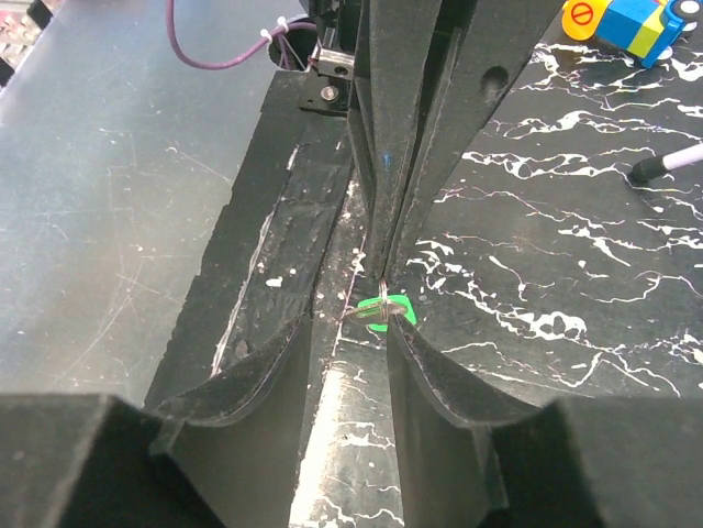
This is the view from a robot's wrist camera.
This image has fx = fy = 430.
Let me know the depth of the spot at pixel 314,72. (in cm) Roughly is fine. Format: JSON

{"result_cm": 50}

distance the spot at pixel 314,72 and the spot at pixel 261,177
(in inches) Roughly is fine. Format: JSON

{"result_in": 6}

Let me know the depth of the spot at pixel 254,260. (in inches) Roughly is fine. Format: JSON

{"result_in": 17}

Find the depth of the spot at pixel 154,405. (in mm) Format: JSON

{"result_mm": 380}

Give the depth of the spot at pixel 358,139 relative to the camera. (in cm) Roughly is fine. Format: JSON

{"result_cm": 18}

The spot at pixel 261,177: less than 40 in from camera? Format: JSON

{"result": true}

